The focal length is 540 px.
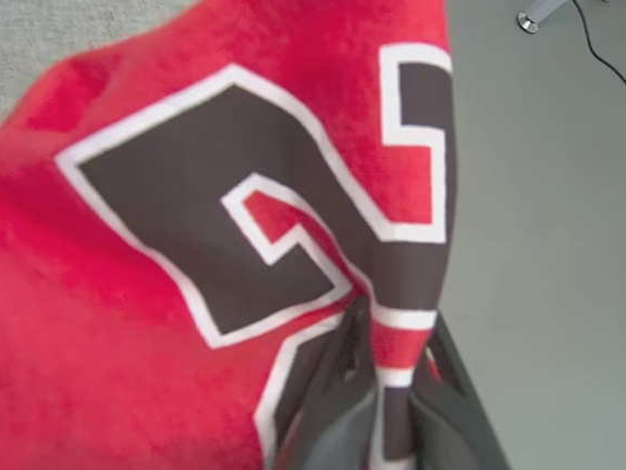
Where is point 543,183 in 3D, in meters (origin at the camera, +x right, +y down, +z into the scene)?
(0.333, -0.075, 0.752)

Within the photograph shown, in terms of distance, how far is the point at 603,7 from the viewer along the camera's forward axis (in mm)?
947

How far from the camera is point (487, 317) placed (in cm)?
64.5

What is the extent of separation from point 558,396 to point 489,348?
10.6 cm

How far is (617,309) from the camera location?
0.697 m

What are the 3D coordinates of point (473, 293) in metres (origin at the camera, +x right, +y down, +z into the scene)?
(0.201, 0.073, 0.653)

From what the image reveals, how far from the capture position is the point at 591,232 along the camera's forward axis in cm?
73.6

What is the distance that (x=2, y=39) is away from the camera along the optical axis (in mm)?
182

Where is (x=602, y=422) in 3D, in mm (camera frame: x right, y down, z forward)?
(361, 234, 625)

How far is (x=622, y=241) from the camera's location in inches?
29.33

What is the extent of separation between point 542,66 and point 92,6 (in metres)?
0.818

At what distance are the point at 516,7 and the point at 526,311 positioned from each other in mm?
539

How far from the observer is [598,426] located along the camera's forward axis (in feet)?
2.037

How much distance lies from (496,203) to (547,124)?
0.614 feet

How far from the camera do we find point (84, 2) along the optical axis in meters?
0.198

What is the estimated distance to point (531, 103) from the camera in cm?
81.1
